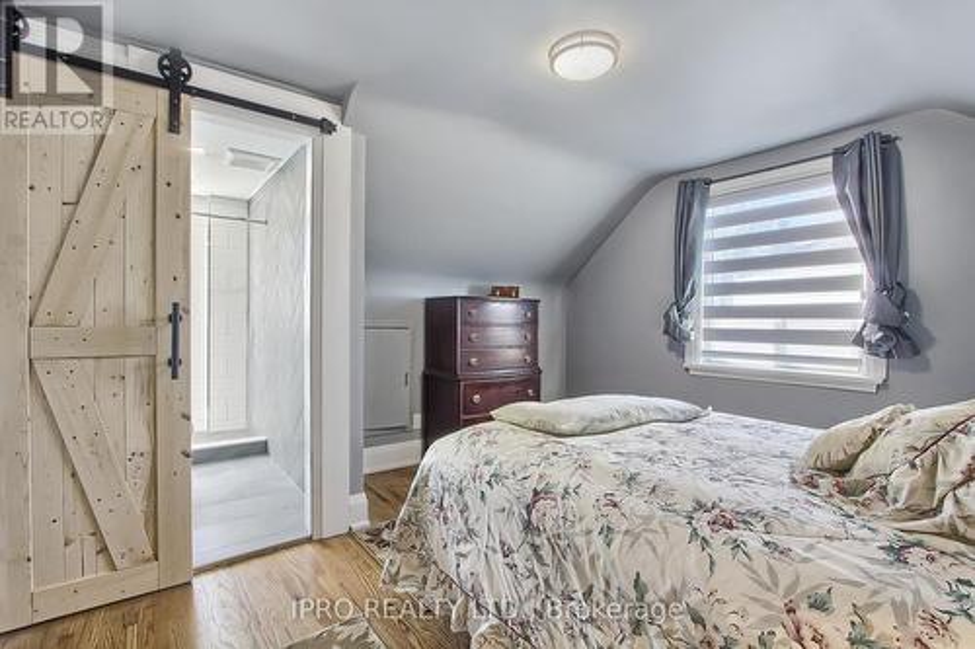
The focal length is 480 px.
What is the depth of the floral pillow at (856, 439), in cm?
139.4
